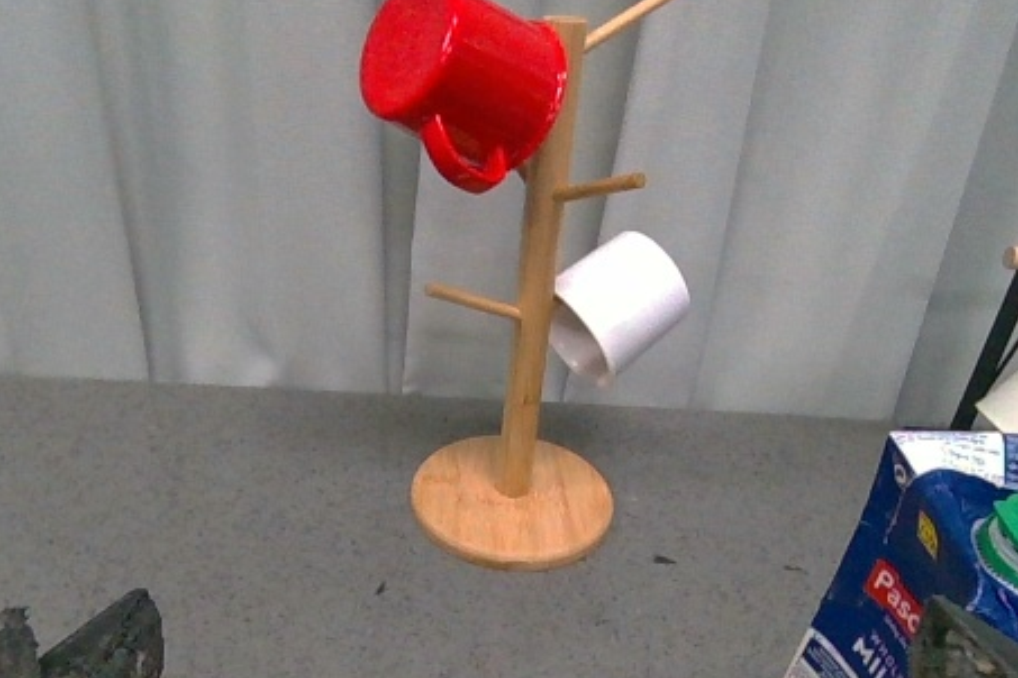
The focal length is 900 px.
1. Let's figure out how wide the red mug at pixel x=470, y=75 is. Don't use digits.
nine centimetres
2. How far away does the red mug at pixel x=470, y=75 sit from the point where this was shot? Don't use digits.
thirty-eight centimetres
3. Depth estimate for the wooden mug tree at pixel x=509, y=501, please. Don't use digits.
fifty-six centimetres
